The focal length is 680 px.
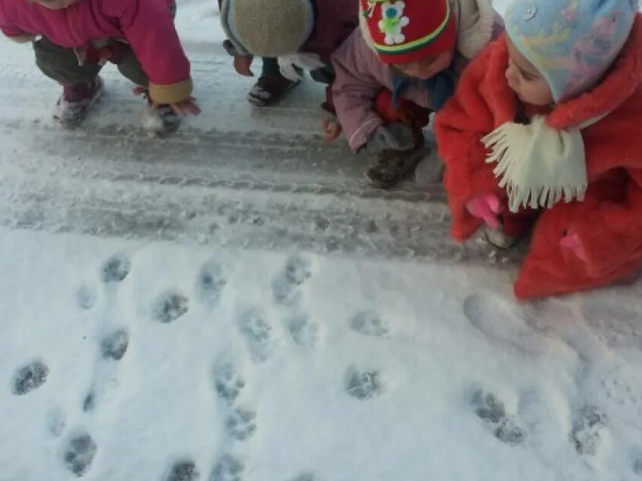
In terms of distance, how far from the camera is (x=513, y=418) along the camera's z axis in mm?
1631

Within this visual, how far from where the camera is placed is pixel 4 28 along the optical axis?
213cm

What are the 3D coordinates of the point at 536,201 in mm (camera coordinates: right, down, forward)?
(480, -88, 1497)

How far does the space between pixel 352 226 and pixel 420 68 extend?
53 cm

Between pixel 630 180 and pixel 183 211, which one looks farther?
pixel 183 211

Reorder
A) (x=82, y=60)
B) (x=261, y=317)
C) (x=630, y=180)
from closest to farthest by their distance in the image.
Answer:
(x=630, y=180) → (x=261, y=317) → (x=82, y=60)

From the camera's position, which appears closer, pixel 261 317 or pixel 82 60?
pixel 261 317

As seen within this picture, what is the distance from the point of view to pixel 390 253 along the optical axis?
1977 millimetres

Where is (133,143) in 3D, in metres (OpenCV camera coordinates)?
(-0.65, -0.34, 2.38)

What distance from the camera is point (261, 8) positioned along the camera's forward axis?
1.77 meters

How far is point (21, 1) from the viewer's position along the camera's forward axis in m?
2.03

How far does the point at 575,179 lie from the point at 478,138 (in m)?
0.32

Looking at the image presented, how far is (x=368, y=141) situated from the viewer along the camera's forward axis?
2064 mm

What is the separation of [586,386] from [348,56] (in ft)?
3.65

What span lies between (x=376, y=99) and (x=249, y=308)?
744 mm

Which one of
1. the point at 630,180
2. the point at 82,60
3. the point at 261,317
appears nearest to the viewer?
the point at 630,180

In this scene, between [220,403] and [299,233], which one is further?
[299,233]

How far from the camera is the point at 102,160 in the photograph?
7.64 ft

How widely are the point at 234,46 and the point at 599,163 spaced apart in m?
1.10

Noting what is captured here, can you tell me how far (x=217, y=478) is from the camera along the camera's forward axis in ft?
5.24

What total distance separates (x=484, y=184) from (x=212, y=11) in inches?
66.6

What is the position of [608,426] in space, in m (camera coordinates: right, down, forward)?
(0.68, 0.44, 1.60)

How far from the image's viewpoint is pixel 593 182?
1609 mm
